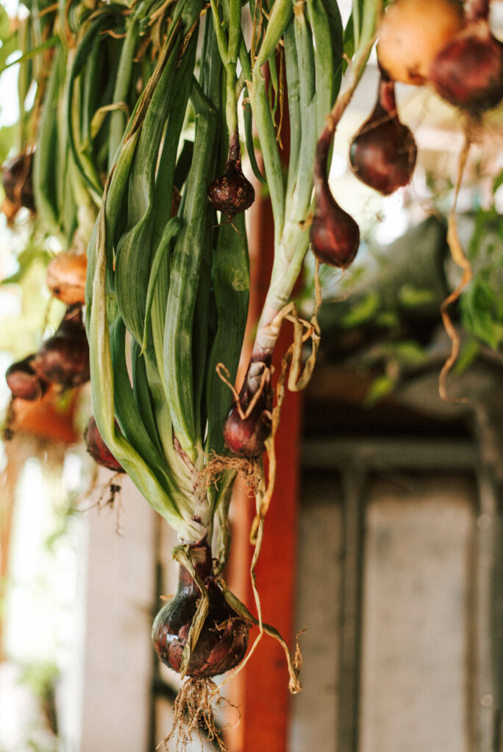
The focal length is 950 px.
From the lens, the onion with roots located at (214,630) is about 0.638 m away.
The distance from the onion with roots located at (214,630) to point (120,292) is 0.242 m.
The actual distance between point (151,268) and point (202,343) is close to 0.065 m.
